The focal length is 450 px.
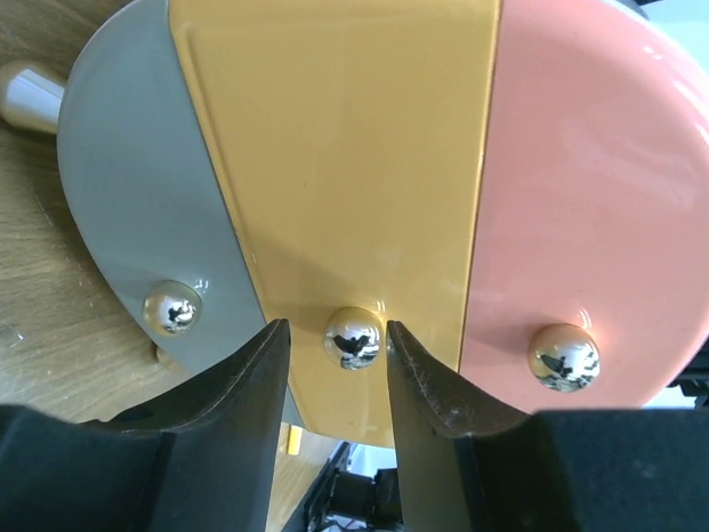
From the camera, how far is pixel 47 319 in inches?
7.64

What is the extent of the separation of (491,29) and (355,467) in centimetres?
80.6

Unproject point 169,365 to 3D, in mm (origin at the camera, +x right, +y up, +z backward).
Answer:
(-116, -63, -279)

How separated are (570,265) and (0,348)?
0.211 m

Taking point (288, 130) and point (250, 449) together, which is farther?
point (288, 130)

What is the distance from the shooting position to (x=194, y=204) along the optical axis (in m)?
0.148

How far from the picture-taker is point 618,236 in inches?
4.82

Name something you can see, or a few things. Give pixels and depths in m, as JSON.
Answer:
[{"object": "yellow drawer", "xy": [341, 153], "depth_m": 0.124}]

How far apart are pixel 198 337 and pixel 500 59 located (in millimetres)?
169

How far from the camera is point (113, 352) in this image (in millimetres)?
233

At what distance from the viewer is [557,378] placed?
0.480 ft

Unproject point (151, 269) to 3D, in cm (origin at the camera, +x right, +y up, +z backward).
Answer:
(-8.2, -0.2, -17.9)

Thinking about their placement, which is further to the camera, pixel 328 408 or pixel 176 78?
pixel 328 408

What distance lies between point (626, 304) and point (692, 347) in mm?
30

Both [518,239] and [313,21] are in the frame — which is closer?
[313,21]

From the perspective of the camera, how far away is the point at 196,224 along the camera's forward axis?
15.4cm

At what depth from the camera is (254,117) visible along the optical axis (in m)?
0.122

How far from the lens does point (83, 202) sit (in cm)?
16.3
